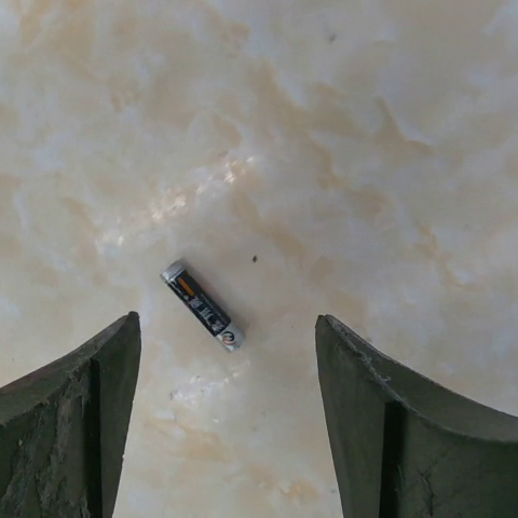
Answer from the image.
is it lined up with the battery within 1.3cm or not
no
After a 5cm push forward along its pointing axis, is the end effector still shy of the battery?
no
